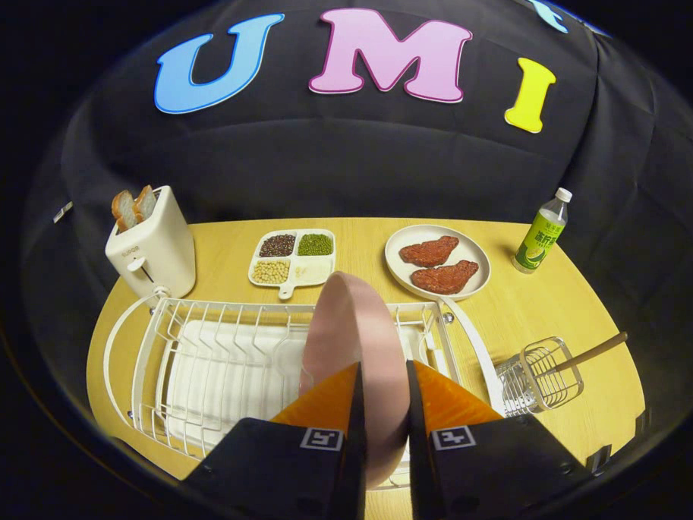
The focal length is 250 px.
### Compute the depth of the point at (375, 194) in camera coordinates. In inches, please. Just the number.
23.5

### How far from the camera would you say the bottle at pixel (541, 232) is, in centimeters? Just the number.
35.2

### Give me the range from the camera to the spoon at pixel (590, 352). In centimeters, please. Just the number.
14.0

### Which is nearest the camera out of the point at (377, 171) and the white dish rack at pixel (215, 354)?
white dish rack at pixel (215, 354)

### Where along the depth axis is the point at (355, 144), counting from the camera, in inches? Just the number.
19.6

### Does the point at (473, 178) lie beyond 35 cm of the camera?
Yes.

